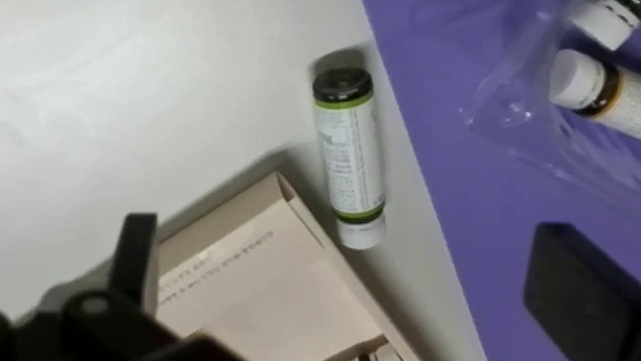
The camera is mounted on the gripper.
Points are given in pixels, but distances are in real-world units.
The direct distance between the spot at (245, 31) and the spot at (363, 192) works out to 3.3 in.
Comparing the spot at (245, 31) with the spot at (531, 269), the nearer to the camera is the spot at (531, 269).
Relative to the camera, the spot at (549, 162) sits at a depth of 13.2 in.
